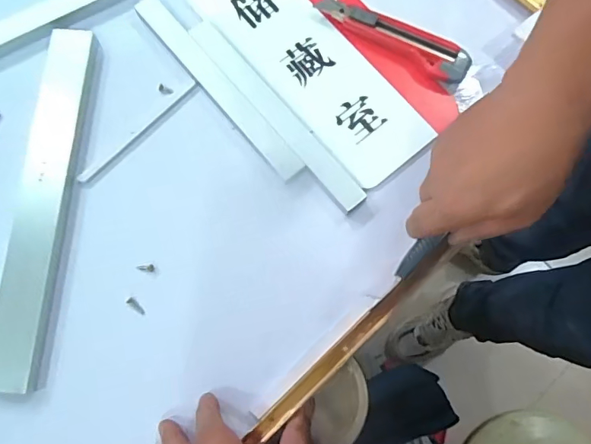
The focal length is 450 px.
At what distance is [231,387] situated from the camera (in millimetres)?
394

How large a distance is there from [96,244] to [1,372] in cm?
13.2

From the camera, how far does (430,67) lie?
45.9cm

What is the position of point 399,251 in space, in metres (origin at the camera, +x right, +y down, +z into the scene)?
(0.098, 0.028, 0.421)

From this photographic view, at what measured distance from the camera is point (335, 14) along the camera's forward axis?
0.477m

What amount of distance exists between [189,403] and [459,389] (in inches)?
36.25

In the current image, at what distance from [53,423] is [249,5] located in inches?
17.73

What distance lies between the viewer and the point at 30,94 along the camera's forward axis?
47.0cm

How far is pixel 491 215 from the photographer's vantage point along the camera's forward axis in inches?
11.81

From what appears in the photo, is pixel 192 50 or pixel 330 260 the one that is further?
pixel 192 50

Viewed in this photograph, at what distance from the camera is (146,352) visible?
40.3 cm

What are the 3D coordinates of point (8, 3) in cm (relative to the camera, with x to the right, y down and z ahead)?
(-33.2, -25.3, 54.2)

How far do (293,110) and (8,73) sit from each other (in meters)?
0.294

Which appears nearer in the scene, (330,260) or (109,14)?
(330,260)

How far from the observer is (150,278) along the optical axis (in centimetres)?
42.1

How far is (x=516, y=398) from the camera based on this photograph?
1121 mm

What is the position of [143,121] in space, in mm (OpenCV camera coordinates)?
(-152, -100, 461)

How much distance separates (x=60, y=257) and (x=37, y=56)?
21.6 centimetres

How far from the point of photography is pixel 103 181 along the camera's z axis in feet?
1.446

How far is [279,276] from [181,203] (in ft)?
0.392

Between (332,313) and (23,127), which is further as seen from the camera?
(23,127)
